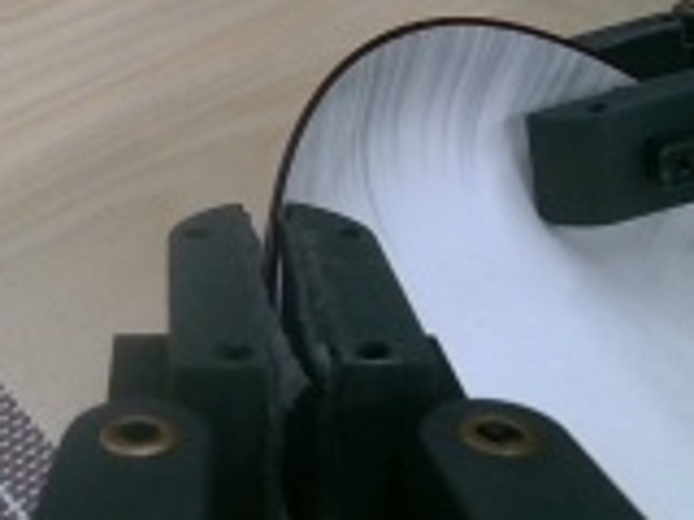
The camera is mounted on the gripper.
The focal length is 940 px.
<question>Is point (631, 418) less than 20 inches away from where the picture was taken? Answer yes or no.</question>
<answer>Yes.</answer>
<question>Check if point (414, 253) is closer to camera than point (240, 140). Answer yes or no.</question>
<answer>Yes.</answer>
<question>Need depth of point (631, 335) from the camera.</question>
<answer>Roughly 8.2 inches.</answer>
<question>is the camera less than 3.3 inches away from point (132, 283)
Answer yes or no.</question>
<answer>No.</answer>
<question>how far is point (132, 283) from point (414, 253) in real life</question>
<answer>Roughly 2.2 inches.</answer>
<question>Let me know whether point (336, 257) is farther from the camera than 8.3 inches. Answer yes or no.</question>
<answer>No.</answer>
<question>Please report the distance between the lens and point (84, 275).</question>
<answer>Roughly 7.2 inches.</answer>
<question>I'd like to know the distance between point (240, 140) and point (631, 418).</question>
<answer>Roughly 4.1 inches.</answer>
